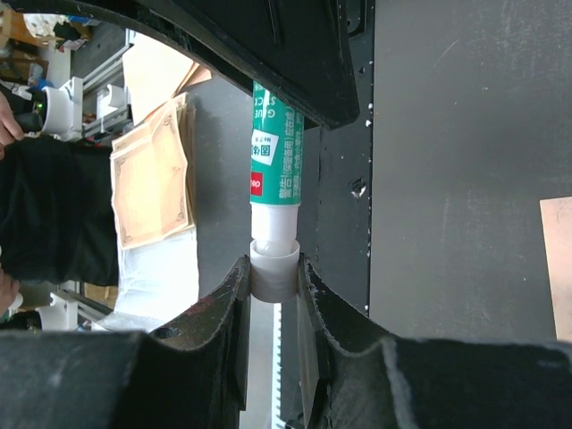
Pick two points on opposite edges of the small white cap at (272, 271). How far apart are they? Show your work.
True size ~ 1.8 cm
Edges: (251, 271), (297, 271)
Size in the image = 297 - 251 = 46 px
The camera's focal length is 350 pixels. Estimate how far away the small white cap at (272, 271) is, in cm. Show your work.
Distance from the camera = focal length * true size / size in the image = 350 * 1.8 / 46 = 13.7 cm
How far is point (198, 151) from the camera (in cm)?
54.8
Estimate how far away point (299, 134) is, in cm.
12.5
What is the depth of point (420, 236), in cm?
31.8
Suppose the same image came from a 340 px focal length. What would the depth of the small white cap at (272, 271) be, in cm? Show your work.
Distance from the camera = focal length * true size / size in the image = 340 * 1.8 / 46 = 13.3 cm
